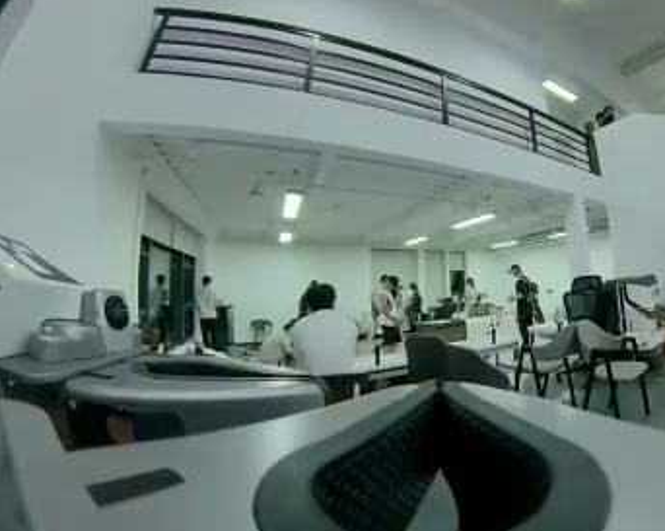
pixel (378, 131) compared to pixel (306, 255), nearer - Pixel (378, 131)
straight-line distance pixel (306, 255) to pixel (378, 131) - 4.71 meters
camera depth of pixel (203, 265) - 6.56 meters
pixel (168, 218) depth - 5.01 meters
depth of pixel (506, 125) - 3.30 meters
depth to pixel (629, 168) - 2.76 meters
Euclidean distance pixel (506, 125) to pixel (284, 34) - 3.06 meters
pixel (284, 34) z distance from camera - 2.63 meters
